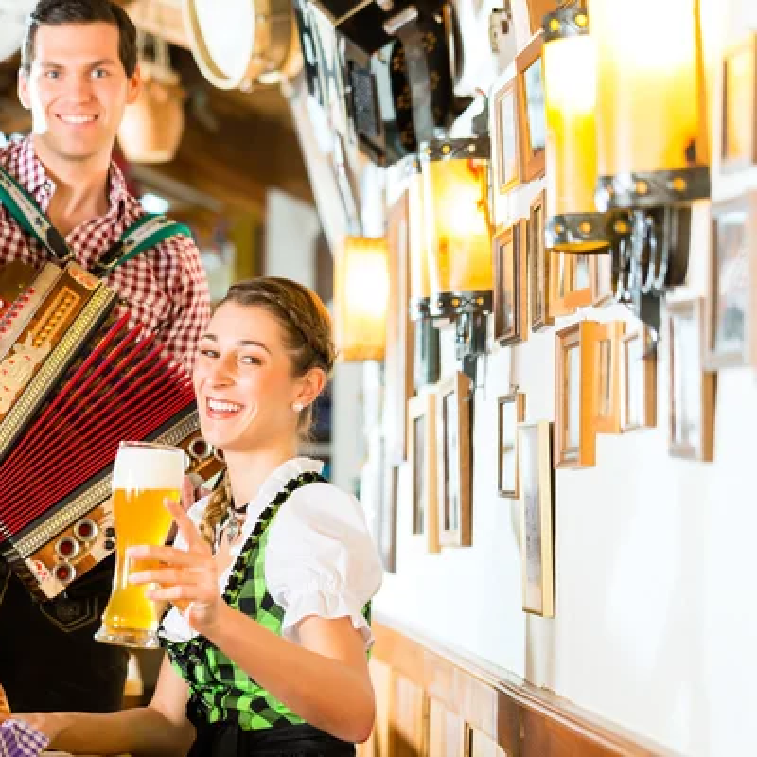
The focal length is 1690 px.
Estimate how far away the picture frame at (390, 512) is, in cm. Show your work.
Edges: (390, 465), (387, 572)
True size ≈ 28.2 cm
Size in the image = √((390 - 387)² + (572 - 465)²) = 107 px
Depth = focal length × true size / size in the image = 1690 × 28.2 / 107 = 445.4 cm
